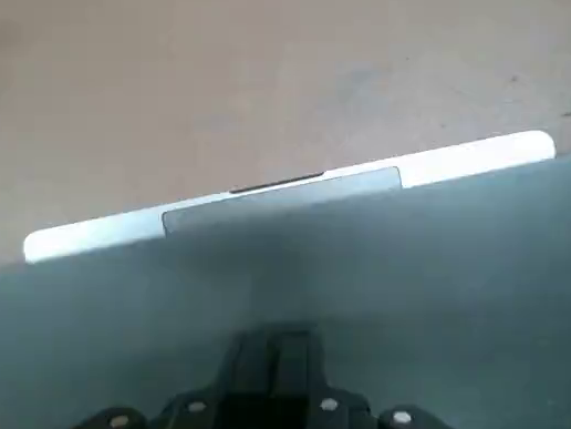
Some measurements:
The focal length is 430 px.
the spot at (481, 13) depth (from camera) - 23 centimeters
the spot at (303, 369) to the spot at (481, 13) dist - 22 centimeters
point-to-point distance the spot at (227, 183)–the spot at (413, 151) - 11 centimeters
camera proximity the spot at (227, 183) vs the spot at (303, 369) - The spot at (303, 369)
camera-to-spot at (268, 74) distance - 24 centimeters
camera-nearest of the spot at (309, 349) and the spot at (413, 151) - The spot at (309, 349)
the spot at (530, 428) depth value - 24 centimeters
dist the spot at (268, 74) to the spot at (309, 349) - 17 centimeters
